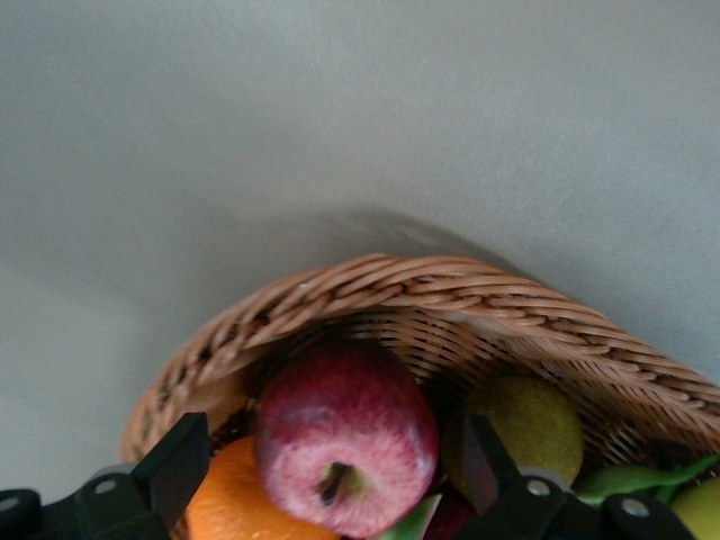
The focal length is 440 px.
distance from fingertips to the brown-green fruit at (536,421)	9.3 centimeters
end effector lateral offset to the apple at (349,441)	Right by 0.5 centimeters
the apple at (349,441) z distance from camera	15.1 centimeters
